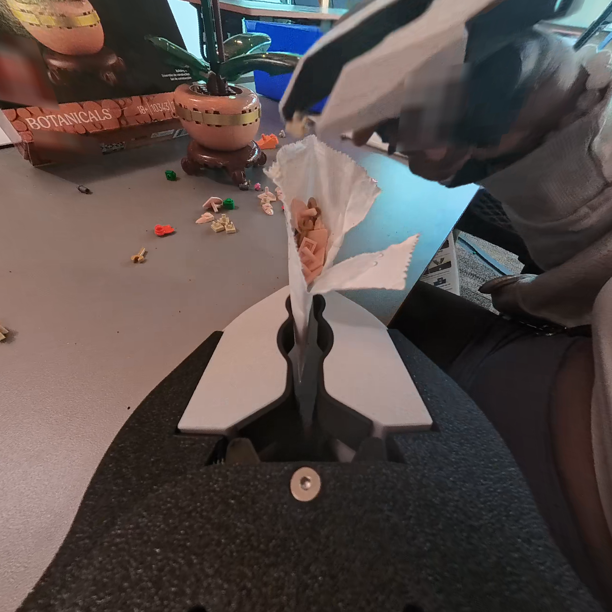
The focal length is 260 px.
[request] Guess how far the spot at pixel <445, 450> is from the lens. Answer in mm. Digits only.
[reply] 58
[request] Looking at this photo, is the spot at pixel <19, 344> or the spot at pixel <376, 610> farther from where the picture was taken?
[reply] spot at pixel <19, 344>
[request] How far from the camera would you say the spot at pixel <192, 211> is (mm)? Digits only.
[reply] 240
